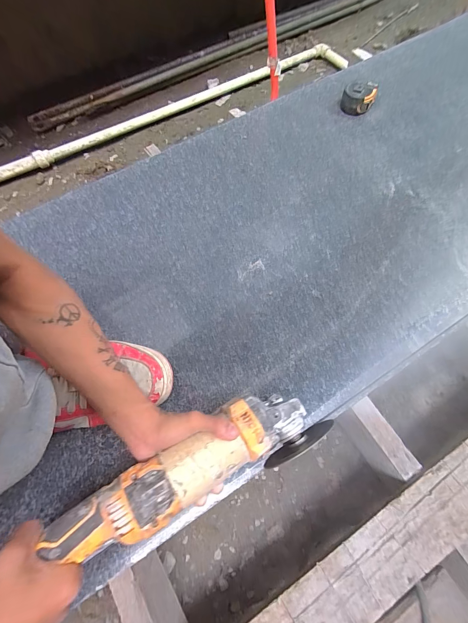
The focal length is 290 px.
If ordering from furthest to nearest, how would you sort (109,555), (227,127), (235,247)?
(227,127), (235,247), (109,555)

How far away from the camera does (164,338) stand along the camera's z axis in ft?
1.54

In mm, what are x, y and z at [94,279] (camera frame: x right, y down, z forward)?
(-255, -59, 521)

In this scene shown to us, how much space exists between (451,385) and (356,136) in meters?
0.58

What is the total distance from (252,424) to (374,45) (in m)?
1.43

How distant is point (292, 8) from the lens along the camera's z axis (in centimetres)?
110.0

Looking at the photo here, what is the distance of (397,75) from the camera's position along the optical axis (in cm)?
72.4

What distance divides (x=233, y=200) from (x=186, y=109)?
55.5 centimetres

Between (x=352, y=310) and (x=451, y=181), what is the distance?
368 mm

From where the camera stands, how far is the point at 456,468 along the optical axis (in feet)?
1.32

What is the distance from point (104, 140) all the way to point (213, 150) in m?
0.45

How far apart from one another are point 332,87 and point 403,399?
761 mm

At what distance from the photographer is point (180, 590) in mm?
473

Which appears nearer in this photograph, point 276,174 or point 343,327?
point 343,327

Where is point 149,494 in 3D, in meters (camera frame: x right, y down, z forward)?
(-0.084, 0.182, 0.284)

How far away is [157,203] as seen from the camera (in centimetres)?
58.4

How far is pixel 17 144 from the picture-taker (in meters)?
0.90

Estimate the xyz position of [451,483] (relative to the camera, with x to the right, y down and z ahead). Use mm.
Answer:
(301, 238, 396)

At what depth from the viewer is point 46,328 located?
0.960 feet

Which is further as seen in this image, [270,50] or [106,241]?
[270,50]

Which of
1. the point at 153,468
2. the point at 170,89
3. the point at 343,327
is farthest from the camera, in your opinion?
the point at 170,89

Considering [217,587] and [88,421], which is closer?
[88,421]

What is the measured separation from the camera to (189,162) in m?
0.63
